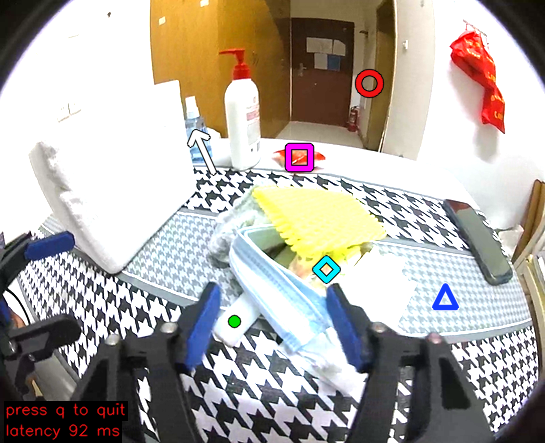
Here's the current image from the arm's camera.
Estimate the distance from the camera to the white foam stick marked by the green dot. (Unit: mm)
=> approximately 138 mm
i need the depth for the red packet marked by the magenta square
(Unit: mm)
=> approximately 304 mm
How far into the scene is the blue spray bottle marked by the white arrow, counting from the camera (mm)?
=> approximately 331 mm
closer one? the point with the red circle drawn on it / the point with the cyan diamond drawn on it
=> the point with the cyan diamond drawn on it
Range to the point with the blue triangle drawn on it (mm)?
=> approximately 146 mm
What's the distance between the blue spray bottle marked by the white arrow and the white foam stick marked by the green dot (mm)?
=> approximately 332 mm
